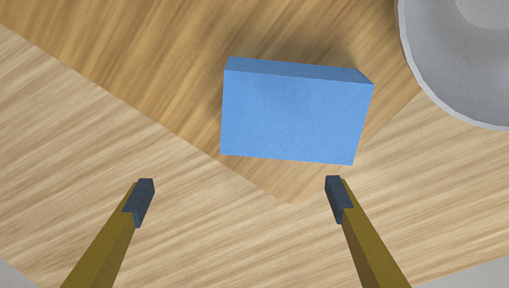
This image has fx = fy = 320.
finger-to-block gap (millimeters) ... 64
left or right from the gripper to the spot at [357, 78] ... right
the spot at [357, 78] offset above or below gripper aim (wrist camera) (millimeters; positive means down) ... -36
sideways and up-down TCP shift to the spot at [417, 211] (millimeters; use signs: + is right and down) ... (+152, +91)
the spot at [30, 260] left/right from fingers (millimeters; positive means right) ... -211
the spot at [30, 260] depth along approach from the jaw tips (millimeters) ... 97
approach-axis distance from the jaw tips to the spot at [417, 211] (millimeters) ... 86
